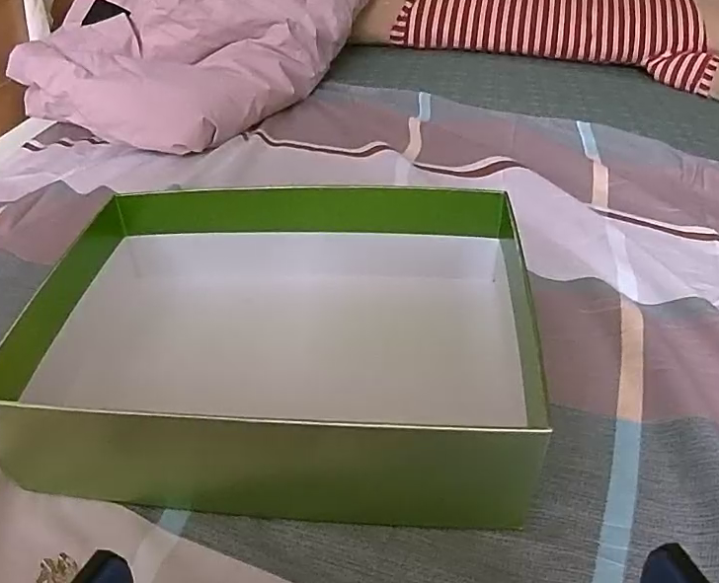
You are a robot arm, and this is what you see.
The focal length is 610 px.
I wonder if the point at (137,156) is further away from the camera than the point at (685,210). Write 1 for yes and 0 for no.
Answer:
1
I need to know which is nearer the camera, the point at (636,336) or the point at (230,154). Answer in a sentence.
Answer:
That's the point at (636,336).
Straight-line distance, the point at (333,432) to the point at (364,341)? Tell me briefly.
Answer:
roughly 6 inches
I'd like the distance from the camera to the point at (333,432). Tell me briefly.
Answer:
Approximately 9 inches.
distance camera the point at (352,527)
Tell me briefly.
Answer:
Around 11 inches.
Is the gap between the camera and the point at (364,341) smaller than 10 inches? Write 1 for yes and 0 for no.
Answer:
0
